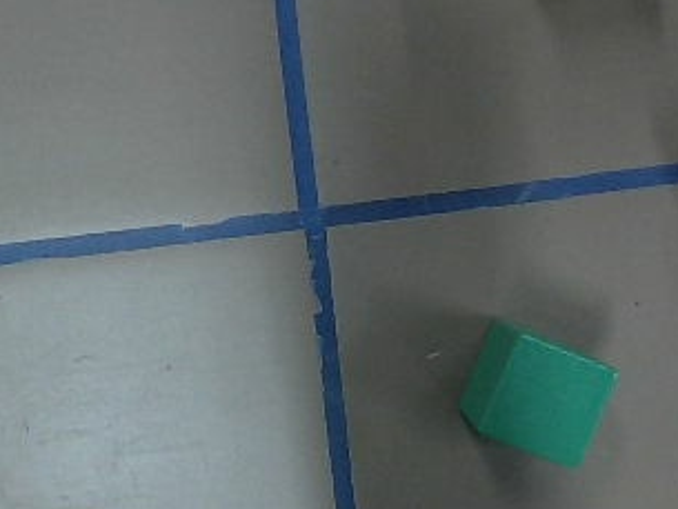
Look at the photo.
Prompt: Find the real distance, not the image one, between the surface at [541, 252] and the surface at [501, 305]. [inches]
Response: The distance is about 1.3 in.

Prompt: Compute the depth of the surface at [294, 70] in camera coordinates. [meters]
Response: Its depth is about 0.490 m.

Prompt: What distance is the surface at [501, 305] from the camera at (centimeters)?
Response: About 51.0 cm.

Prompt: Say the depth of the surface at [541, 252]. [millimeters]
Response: I'd say 509 mm.

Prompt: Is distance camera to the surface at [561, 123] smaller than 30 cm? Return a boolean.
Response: False

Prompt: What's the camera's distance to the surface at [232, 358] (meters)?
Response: It's 0.501 m away.

